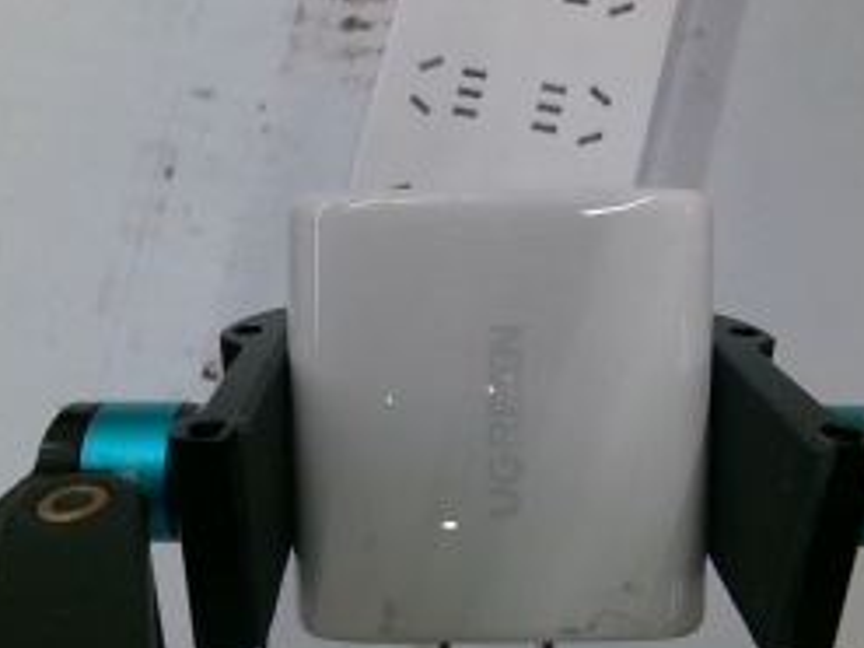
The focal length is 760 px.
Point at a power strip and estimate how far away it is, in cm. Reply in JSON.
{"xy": [529, 33], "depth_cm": 23.7}
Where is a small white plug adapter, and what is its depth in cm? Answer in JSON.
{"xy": [505, 316], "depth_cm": 7.3}
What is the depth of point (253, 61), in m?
0.278
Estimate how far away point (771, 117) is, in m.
0.254
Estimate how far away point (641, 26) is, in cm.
23.2
